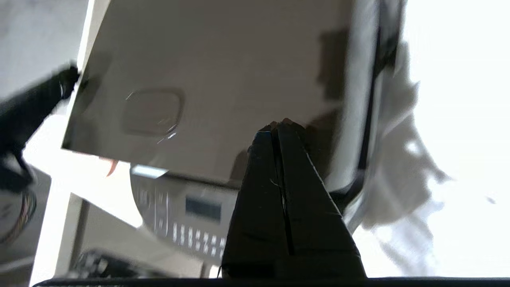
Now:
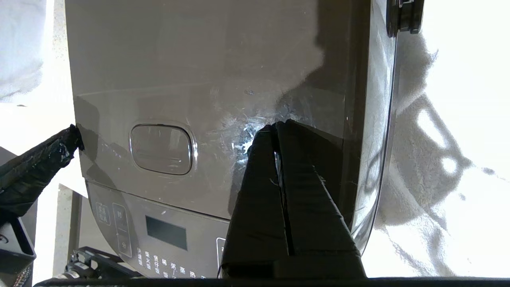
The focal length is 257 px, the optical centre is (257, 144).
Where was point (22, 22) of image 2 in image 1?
[64, 43]
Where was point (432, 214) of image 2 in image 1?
[414, 217]
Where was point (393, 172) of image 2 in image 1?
[381, 181]
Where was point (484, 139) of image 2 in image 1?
[452, 156]
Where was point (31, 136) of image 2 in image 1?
[52, 142]
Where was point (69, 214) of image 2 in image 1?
[76, 219]
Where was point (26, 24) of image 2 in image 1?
[67, 45]
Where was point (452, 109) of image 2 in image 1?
[428, 132]
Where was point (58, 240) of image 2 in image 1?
[63, 245]
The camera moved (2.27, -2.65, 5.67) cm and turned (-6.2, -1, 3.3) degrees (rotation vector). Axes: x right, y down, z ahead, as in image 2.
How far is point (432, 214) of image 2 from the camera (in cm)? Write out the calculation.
Match in image 1: (414, 217)
Lens distortion: small
Corrected for the turn = (414, 217) rotated by (6.2, 1, -3.3) degrees = (420, 179)
Shift in y = 179 - 214 = -35 px
Pixels from centre = 179 - 144 = 35 px
Depth = (focal length · move down - pixels from centre · move ahead) / shift = (257 · (-2.65) - 35 · 5.67) / (-35) = (-681.05 - 198.45) / (-35) = -879.5 / (-35) = 25.1 cm
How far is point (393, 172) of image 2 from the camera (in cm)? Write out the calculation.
Match in image 1: (381, 181)
Lens distortion: small
Corrected for the turn = (381, 181) rotated by (6.2, 1, -3.3) degrees = (387, 146)
Shift in y = 146 - 172 = -26 px
Pixels from centre = 146 - 144 = 2 px
Depth = (focal length · move down - pixels from centre · move ahead) / shift = (257 · (-2.65) - 2 · 5.67) / (-26) = (-681.05 - 11.34) / (-26) = -692.39 / (-26) = 26.6 cm
